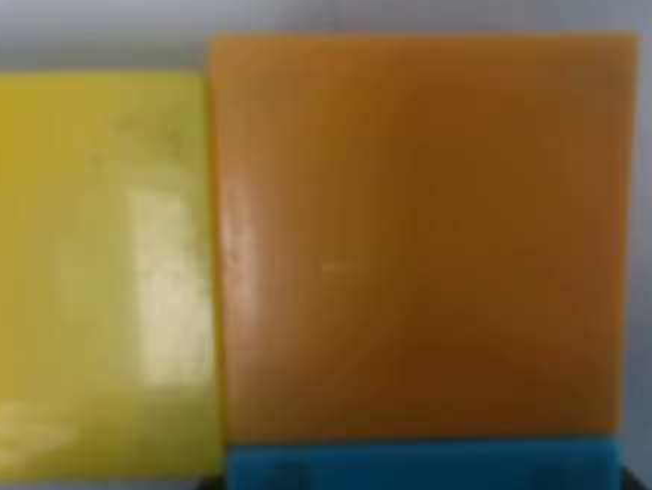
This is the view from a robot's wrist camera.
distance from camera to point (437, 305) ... 8.5 centimeters
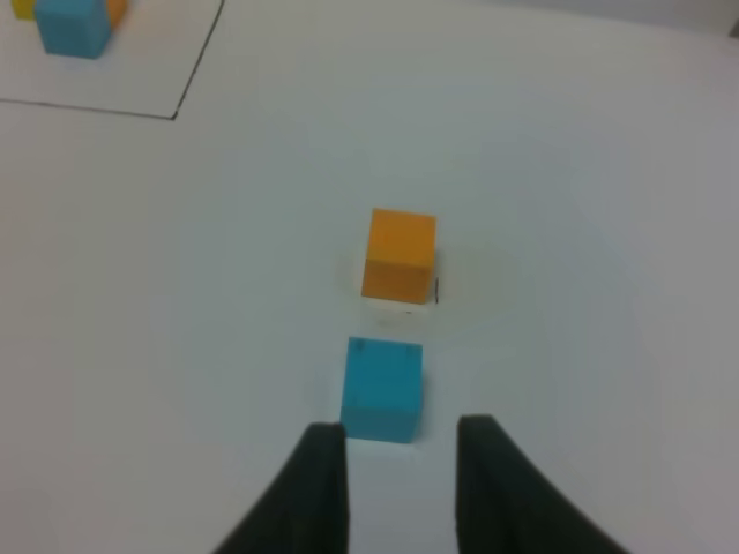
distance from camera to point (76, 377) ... 38.6 centimeters
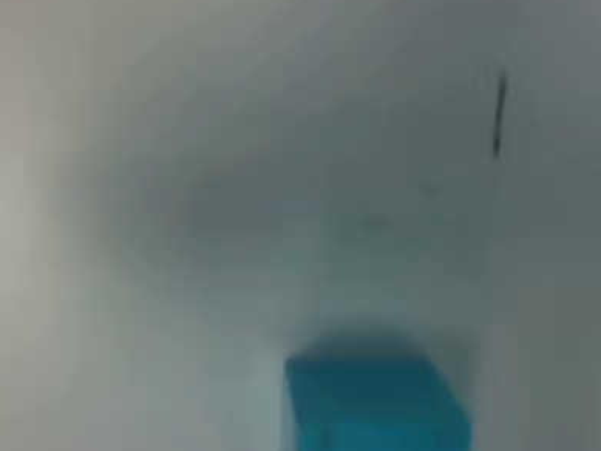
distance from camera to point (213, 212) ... 23.0 centimeters
